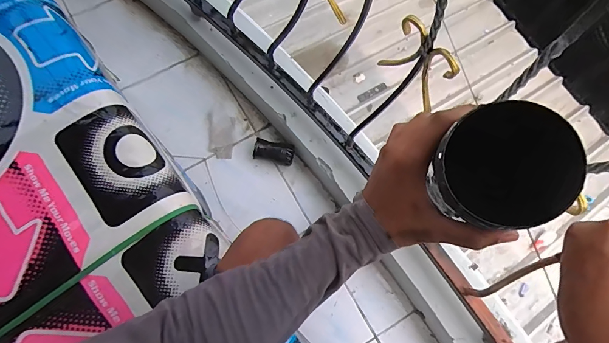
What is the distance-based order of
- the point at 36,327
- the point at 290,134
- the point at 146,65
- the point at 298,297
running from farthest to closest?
the point at 146,65 → the point at 290,134 → the point at 36,327 → the point at 298,297

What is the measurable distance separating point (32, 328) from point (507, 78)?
259.3 cm

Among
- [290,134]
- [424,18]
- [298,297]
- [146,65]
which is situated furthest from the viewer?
[424,18]

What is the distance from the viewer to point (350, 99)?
7.309 feet

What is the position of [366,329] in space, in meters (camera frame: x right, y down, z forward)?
(0.151, 0.382, 0.849)

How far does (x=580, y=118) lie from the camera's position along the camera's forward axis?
2.282 m

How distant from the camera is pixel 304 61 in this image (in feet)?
6.619

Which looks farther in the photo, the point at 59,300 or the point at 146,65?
the point at 146,65

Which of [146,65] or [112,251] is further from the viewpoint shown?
[146,65]

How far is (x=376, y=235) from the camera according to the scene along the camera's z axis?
0.308m

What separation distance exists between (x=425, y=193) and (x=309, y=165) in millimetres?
624

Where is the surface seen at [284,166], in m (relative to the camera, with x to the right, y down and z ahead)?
(-0.052, -0.012, 0.929)

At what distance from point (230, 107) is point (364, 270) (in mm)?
562

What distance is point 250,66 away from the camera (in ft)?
2.965

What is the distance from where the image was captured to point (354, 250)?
0.317m

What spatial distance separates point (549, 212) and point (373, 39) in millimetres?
2176

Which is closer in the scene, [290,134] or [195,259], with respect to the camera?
[195,259]

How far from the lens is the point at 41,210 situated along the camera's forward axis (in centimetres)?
55.7

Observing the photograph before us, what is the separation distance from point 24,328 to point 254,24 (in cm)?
83.3

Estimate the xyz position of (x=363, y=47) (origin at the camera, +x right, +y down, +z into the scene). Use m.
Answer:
(0.368, -0.777, 2.203)

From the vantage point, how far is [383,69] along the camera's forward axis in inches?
81.82

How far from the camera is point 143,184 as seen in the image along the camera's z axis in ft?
1.899

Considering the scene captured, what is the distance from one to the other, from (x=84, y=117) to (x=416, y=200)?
0.587 meters
